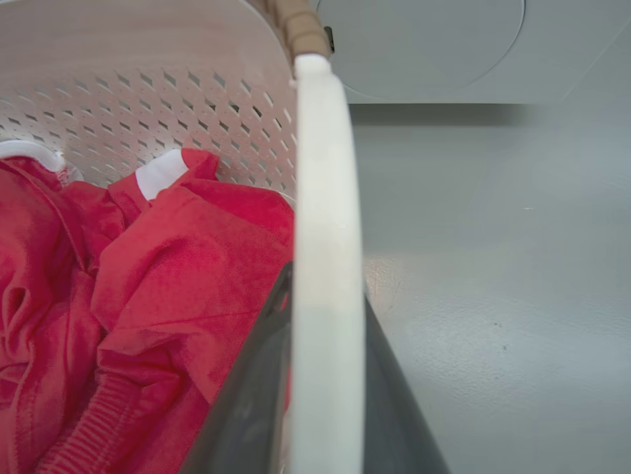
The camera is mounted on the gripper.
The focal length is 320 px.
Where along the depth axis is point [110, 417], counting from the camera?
0.128 metres
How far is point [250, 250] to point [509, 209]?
0.173 metres
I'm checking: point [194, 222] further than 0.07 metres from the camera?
yes
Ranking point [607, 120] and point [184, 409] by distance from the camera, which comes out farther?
point [607, 120]
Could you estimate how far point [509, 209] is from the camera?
0.213 metres
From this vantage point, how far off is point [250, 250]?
0.144 metres
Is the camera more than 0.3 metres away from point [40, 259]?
no
